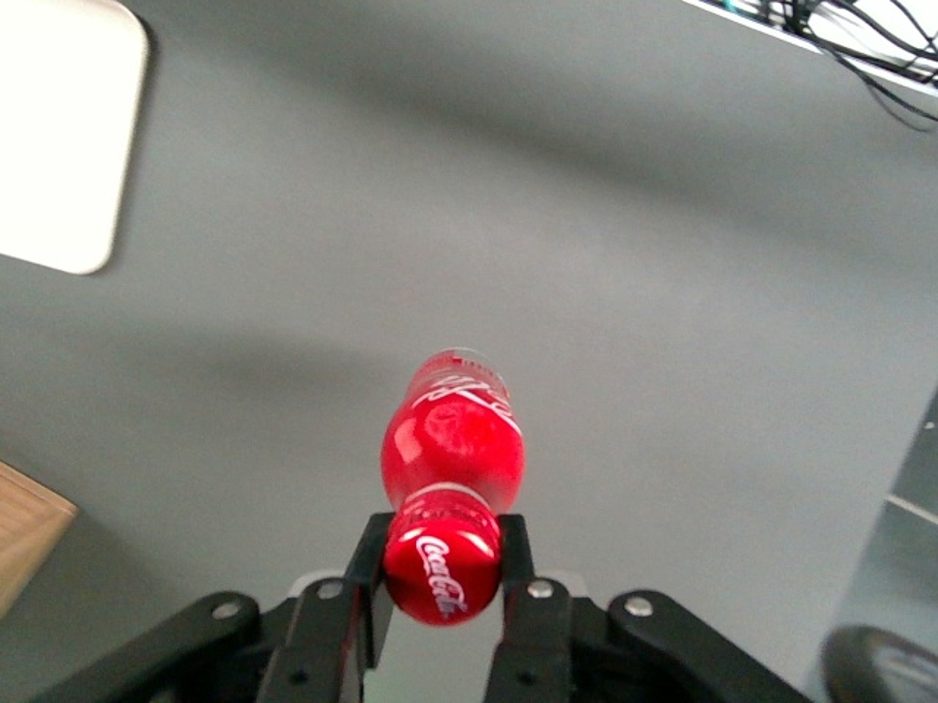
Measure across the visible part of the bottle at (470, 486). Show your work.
True size ≈ 4.4 cm
Opposite edges: (384, 486), (519, 486)
Size in pixels = 519 − 384 = 135 px
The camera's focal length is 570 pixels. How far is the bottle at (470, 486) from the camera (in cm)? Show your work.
Depth = focal length × true size / size in pixels = 570 × 4.4 / 135 = 18.6 cm
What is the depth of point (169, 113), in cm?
56.0
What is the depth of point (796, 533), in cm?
72.2
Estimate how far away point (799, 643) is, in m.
0.757
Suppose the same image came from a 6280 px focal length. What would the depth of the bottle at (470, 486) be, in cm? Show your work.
Depth = focal length × true size / size in pixels = 6280 × 4.4 / 135 = 204.7 cm
